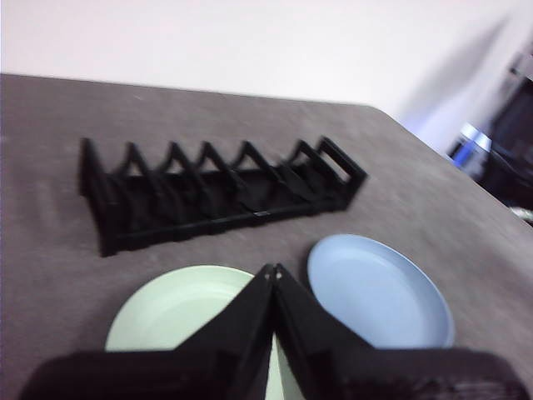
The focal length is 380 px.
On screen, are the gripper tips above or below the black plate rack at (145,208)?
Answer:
The gripper tips appear below the black plate rack at (145,208) in the photo.
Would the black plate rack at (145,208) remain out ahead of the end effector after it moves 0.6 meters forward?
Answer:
No.
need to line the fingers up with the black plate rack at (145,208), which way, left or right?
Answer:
Left, I think.
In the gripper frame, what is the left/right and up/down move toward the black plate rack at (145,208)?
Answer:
Go 0.155 meters to the left and 0.098 meters down.
